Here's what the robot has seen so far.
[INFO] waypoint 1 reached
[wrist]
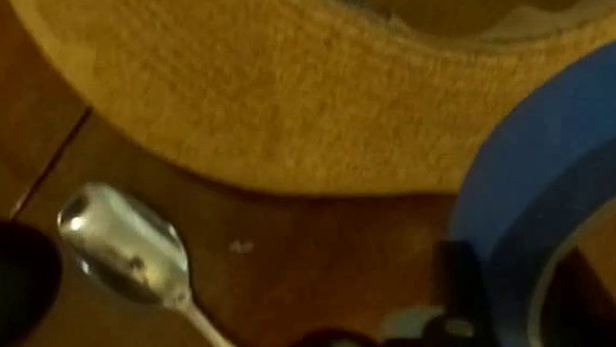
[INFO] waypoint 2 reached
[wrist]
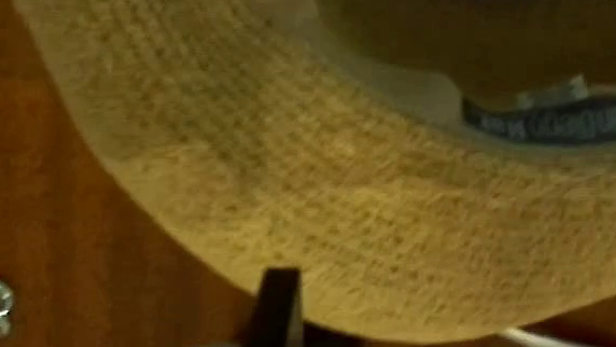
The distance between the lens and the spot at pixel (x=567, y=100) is 232 mm.
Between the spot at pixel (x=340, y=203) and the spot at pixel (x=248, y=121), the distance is 34 mm.
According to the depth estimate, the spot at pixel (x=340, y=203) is 215 mm from the camera.
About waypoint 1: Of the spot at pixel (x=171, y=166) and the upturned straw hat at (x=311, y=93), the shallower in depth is the upturned straw hat at (x=311, y=93).
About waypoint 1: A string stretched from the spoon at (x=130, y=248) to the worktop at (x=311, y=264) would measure 82 mm.
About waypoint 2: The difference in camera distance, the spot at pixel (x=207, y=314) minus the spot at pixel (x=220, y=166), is 162 mm.
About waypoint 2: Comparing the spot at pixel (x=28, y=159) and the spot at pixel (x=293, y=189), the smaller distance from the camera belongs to the spot at pixel (x=293, y=189).
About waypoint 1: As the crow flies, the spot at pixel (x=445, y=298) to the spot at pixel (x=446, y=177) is 149 mm.
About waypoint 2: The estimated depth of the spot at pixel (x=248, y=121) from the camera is 206 mm.
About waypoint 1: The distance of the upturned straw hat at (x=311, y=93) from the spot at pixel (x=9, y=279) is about 161 mm.
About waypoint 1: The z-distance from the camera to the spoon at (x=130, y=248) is 349 mm.
